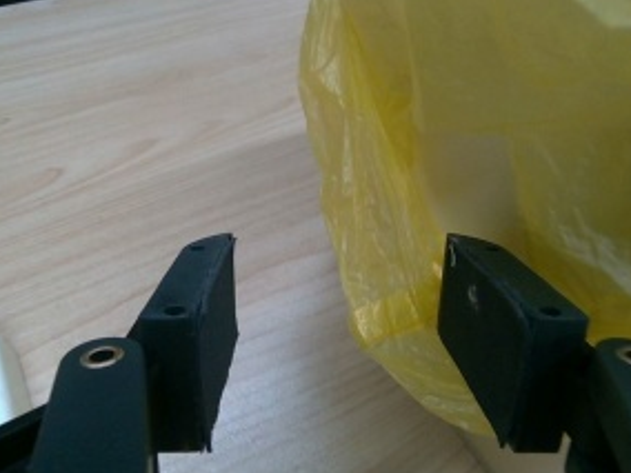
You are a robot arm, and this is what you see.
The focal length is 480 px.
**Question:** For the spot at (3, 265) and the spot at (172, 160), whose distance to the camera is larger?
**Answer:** spot at (172, 160)

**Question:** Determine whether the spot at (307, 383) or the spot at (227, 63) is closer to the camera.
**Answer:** spot at (307, 383)

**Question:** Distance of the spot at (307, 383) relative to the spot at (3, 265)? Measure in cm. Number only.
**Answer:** 13.7

